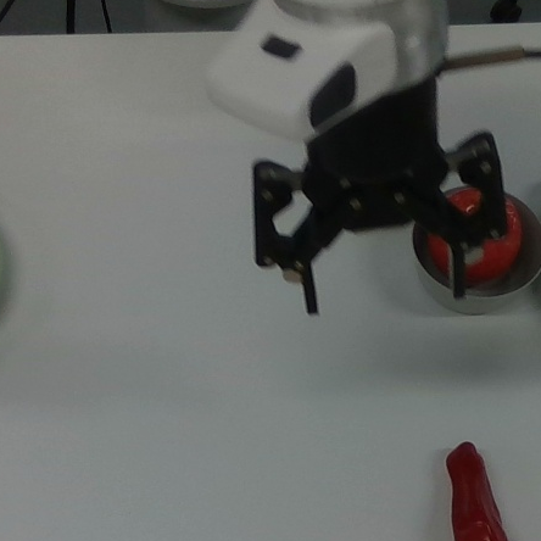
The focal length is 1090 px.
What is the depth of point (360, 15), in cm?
51.0
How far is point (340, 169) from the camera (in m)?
0.586
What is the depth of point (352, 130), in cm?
56.5
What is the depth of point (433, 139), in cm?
59.1
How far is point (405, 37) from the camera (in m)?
0.523
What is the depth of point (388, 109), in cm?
55.6
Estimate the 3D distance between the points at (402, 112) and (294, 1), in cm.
8.1
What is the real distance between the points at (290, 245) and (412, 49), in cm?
16.1
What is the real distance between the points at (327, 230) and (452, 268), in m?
0.091
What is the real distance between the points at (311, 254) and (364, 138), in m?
0.101
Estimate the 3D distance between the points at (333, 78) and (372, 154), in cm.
7.0
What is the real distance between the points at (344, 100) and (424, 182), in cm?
10.8
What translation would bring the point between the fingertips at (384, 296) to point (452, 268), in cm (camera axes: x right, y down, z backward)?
4.1, -1.5, 1.9
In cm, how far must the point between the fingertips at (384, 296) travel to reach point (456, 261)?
5.6
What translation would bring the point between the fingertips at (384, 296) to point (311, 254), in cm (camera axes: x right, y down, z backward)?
-4.7, -2.0, 4.2
